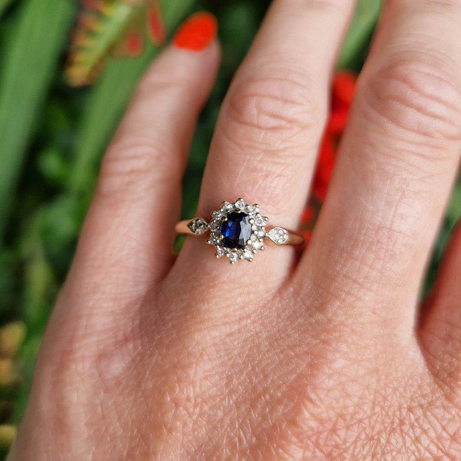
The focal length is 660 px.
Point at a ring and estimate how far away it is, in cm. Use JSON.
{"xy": [238, 231], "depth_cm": 10.1}
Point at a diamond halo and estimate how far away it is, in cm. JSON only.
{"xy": [253, 236], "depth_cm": 10.3}
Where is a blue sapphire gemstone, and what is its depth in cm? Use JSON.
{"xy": [236, 230], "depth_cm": 10.1}
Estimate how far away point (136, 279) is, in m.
0.115
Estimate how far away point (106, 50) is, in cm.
13.8
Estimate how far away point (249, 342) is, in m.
0.104
